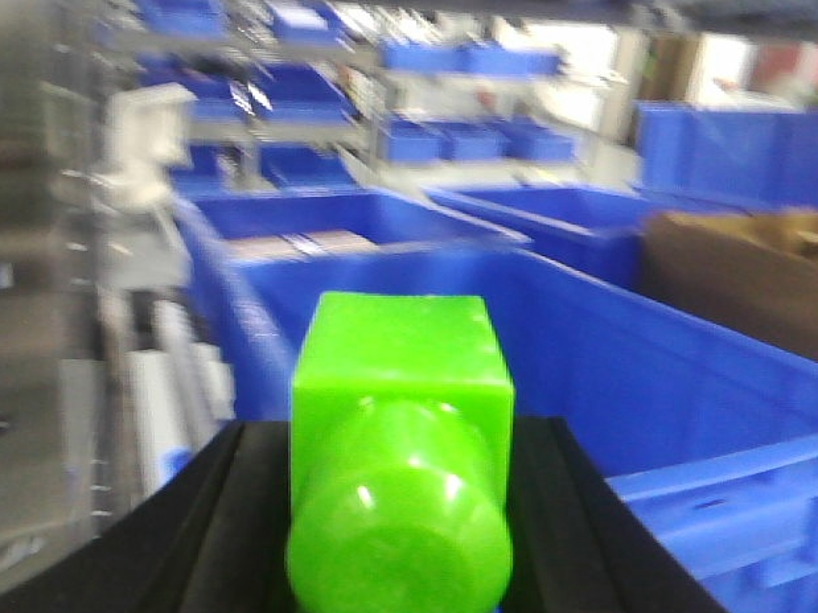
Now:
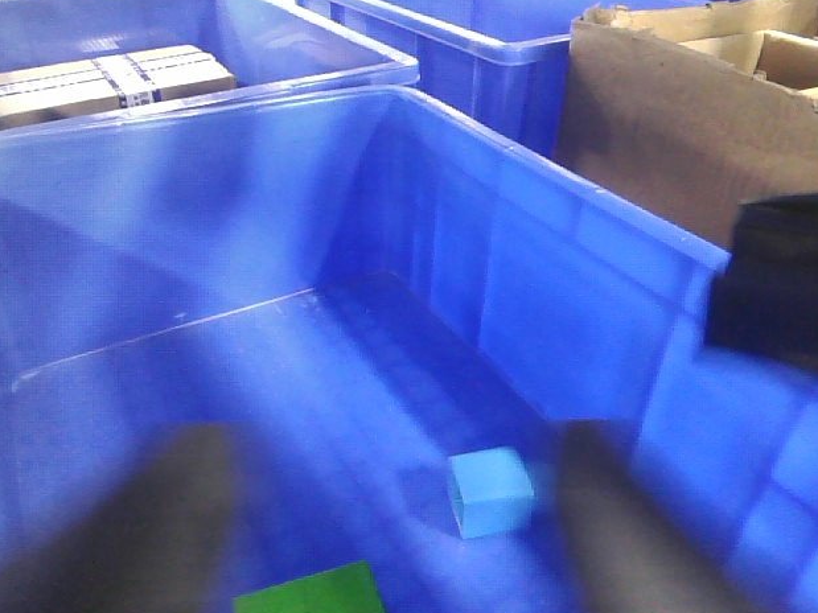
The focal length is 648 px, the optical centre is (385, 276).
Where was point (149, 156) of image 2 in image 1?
[354, 275]
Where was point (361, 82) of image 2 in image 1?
[487, 246]
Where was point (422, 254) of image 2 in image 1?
[527, 365]
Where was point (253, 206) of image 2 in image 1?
hidden
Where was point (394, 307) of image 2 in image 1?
hidden
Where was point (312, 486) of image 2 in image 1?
hidden
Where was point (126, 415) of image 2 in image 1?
hidden
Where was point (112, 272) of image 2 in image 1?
hidden
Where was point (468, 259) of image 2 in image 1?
[562, 362]
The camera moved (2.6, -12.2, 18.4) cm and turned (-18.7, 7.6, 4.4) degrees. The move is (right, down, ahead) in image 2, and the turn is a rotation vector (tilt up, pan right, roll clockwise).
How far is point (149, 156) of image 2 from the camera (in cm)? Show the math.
Match in image 1: (354, 275)
Lens distortion: small
Without the rotation = (354, 275) rotated by (18.7, -7.6, -4.4) degrees = (253, 60)
Parallax in x = 253 − 149 = 104 px
Pixels from centre = 253 − 385 = -132 px
Depth = (focal length × move right − pixels from centre × move ahead) / parallax = (648 × 2.6 − (-132) × 18.4) / 104 = (1684.8 − (-2428.8)) / 104 = 4113.6 / 104 = 39.6 cm
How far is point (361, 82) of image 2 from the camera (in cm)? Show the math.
Match in image 1: (487, 246)
Lens distortion: small
Without the rotation = (487, 246) rotated by (18.7, -7.6, -4.4) degrees = (393, 19)
Parallax in y = 19 − 82 = -63 px
Pixels from centre = 19 − 276 = -257 px
Depth = (focal length × move down − pixels from centre × move ahead) / parallax = (648 × (-12.2) − (-257) × 18.4) / (-63) = (-7905.6 − (-4728.8)) / (-63) = -3176.8 / (-63) = 50.4 cm
